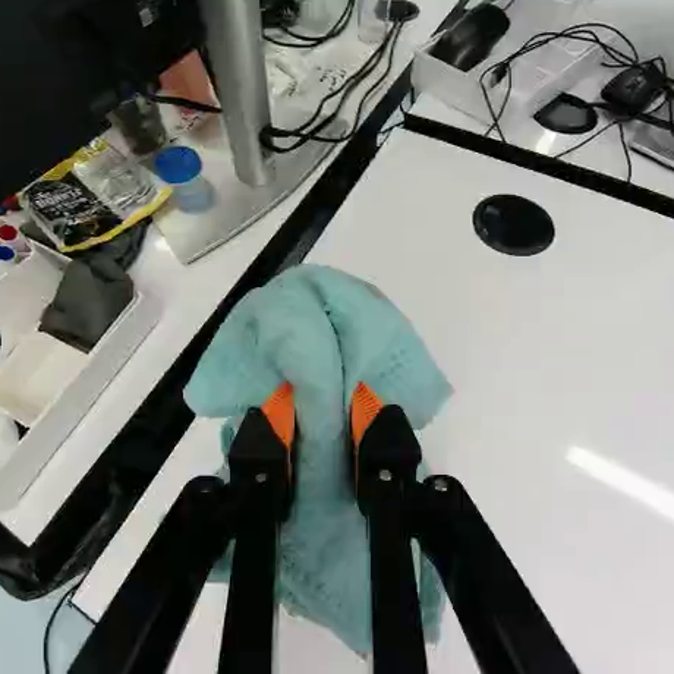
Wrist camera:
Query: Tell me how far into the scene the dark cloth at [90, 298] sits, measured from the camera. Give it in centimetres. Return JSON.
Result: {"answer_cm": 33.4}
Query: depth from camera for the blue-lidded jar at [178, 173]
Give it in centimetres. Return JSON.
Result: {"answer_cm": 42.4}
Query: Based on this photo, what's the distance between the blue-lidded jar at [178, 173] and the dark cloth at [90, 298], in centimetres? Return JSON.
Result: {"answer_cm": 19.1}
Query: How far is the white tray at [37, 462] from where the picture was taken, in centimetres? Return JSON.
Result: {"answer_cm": 30.8}
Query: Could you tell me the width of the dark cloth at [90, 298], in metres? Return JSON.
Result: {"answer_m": 0.067}
